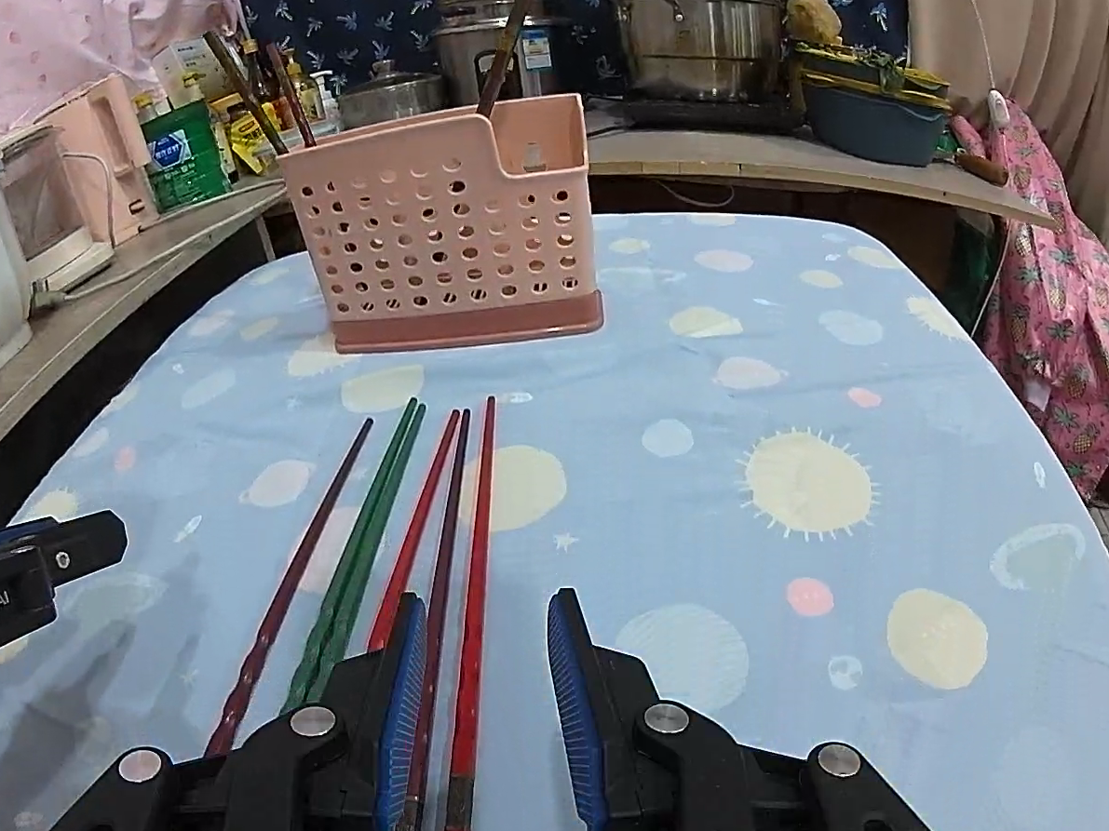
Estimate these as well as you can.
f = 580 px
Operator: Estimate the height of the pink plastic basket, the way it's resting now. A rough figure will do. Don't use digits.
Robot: Fourteen centimetres.
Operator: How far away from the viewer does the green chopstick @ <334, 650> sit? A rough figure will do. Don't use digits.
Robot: Twenty-one centimetres.
